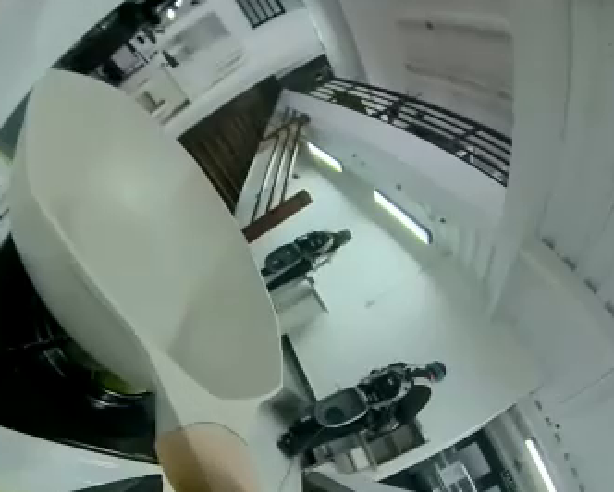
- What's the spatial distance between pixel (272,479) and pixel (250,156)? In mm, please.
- About 4415mm
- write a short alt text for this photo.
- a tilted wide-angle view of a white room with two dark motorcycles and a big cream-coloured object up close.
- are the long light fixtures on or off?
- they look lit up
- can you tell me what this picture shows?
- it's a tilted, fisheye-style shot of a mostly white indoor space with a smooth cream scoop-like object in front, dark motorcycles, black railings and some bright strip lights.
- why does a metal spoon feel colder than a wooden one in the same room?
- metal conducts heat away from your hand faster than wood does.
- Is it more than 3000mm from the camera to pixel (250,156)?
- Yes
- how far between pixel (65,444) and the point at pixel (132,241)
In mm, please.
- About 221mm
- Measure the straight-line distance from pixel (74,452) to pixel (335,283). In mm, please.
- About 4023mm
